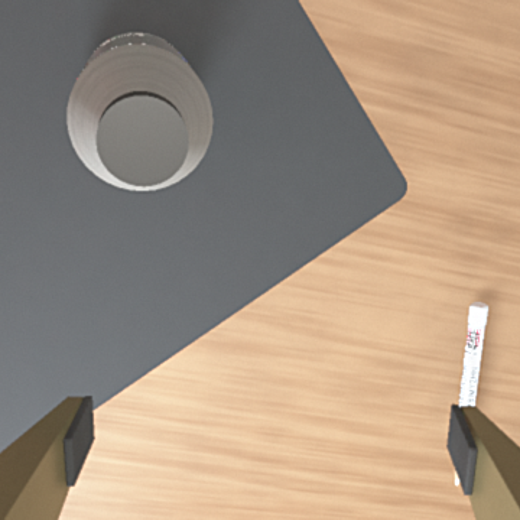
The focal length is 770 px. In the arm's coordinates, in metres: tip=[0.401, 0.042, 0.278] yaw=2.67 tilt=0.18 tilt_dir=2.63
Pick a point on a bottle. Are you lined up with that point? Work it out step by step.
Bottle: at (140, 116)
Going straight down, the gripper lands at: (187, 163)
Error right in the picture: about -0.025 m
Error up in the picture: about 0.046 m
Picture right, in the arm's axes = (cos(yaw), sin(yaw)) = (cos(2.67), sin(2.67)) = (-0.891, 0.454)
Picture up, in the arm's axes = (-sin(yaw), cos(yaw)) = (-0.454, -0.891)
Move = error right * picture right + error up * picture up = -0.025 * (-0.891, 0.454) + 0.046 * (-0.454, -0.891) = (0.001, -0.052) m
Target = tip + move = (0.401, 0.042) + (0.001, -0.052) = (0.402, -0.010) m
Length of the move = sqrt(0.001^2 + (-0.052)^2) = 0.052 m
Lined up (within 0.02 m)? 0.052 >= 0.02, so no
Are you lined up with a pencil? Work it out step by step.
Pencil: at (473, 356)
Going straight down, the gripper lands at: (187, 163)
Error right in the picture: about 0.168 m
Error up in the picture: about -0.118 m
Picture right, in the arm's axes = (cos(yaw), sin(yaw)) = (cos(2.67), sin(2.67)) = (-0.891, 0.454)
Picture up, in the arm's axes = (-sin(yaw), cos(yaw)) = (-0.454, -0.891)
Move = error right * picture right + error up * picture up = 0.168 * (-0.891, 0.454) + (-0.118) * (-0.454, -0.891) = (-0.096, 0.181) m
Target = tip + move = (0.401, 0.042) + (-0.096, 0.181) = (0.305, 0.223) m
Length of the move = sqrt((-0.096)^2 + 0.181^2) = 0.205 m
Lined up (within 0.02 m)? 0.205 >= 0.02, so no
